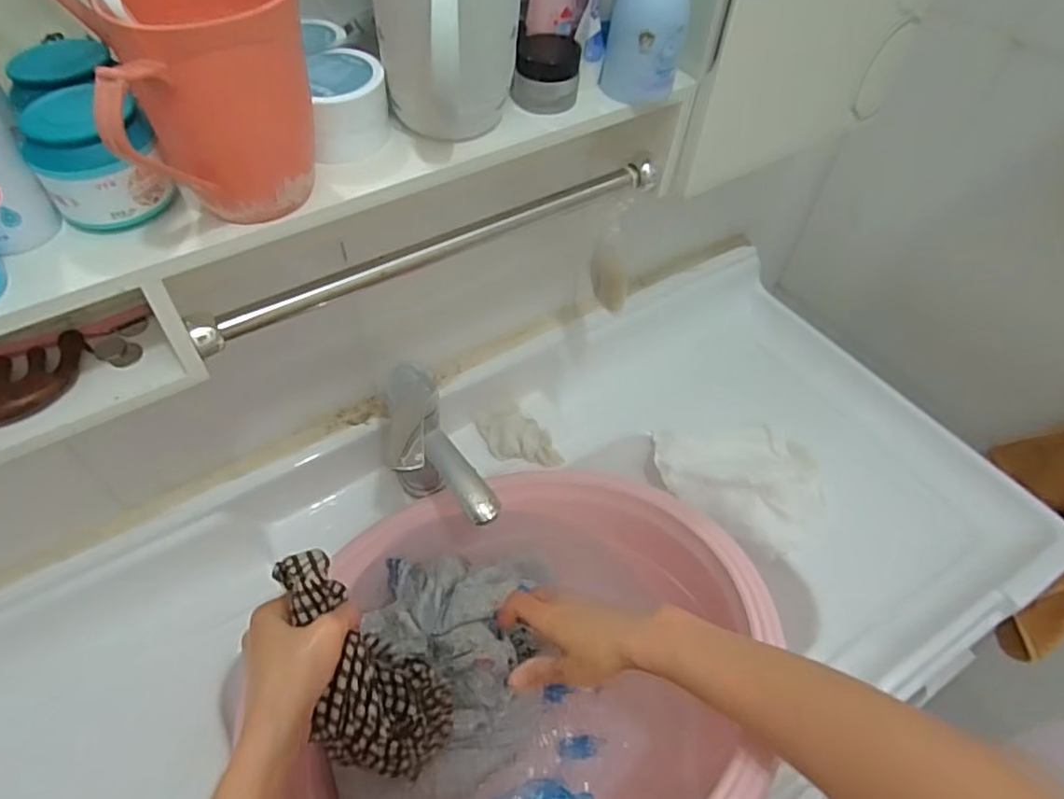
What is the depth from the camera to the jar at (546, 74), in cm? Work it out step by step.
Edge pixels: (545, 33), (545, 114)
Physical size across the line of sight ≈ 5.6 cm
Size in the image = 114 − 33 = 81 px
Focal length ≈ 650 px
Distance = focal length × physical size ÷ size in the image = 650 × 5.6 ÷ 81 = 44.9 cm
